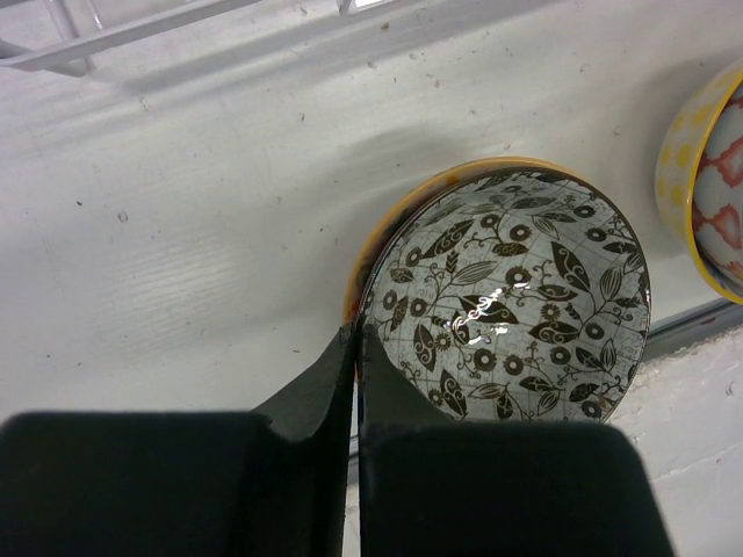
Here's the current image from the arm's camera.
end effector lateral offset to the yellow-rimmed bowl near (687, 136): Right: 133 millimetres
the yellow-rimmed bowl near (687, 136) approach depth from the jaw tips: 83 millimetres
